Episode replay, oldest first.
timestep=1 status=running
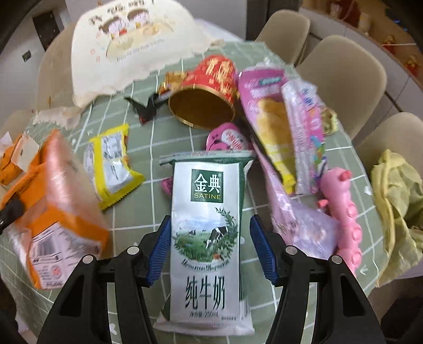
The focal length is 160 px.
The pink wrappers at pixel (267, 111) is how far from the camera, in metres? That's 0.147 meters.
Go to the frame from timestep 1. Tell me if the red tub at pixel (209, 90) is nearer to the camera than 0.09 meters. nope
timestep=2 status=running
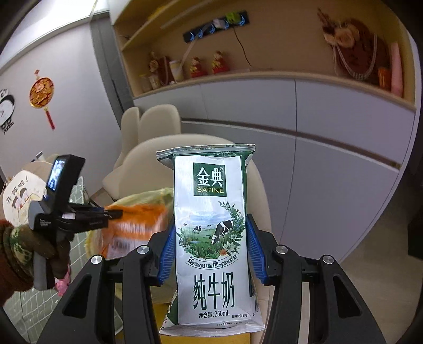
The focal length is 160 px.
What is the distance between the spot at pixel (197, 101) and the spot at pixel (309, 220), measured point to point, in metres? Roughly 0.772 meters.
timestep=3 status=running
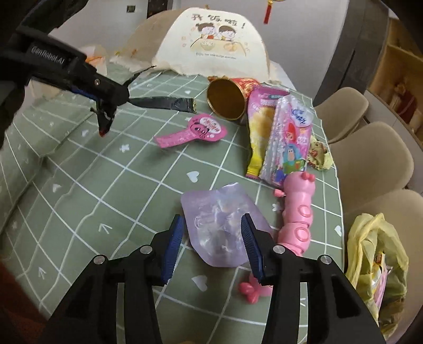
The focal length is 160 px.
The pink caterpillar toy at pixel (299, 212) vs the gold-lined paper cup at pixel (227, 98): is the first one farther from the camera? nope
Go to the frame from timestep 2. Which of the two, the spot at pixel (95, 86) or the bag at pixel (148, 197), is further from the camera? The spot at pixel (95, 86) is more distant.
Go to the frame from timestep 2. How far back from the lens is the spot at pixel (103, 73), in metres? It's 1.303 meters away.
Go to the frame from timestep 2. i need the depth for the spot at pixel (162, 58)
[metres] Somewhere near 1.010 meters.
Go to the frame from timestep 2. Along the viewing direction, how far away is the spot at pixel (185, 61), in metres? Somewhere near 0.933 meters.
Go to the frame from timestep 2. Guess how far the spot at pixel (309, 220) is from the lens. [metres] 0.649 meters.
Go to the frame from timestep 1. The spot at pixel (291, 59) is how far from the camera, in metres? 0.725 meters.
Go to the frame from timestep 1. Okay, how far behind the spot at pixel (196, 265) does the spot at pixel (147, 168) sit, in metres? 0.067 meters.
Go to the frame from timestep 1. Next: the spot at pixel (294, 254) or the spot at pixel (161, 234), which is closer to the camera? The nearer one is the spot at pixel (294, 254).
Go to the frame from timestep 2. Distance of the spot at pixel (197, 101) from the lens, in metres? The depth is 0.715 meters.
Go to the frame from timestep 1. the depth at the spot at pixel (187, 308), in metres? The spot at pixel (187, 308) sits about 0.099 meters away.
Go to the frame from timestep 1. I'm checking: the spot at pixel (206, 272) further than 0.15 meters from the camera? nope
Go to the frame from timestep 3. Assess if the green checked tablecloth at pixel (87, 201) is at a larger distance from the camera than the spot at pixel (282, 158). nope
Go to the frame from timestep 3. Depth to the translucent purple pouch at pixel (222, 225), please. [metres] That's 0.141 meters.
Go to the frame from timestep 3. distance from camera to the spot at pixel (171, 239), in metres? About 0.086 meters.
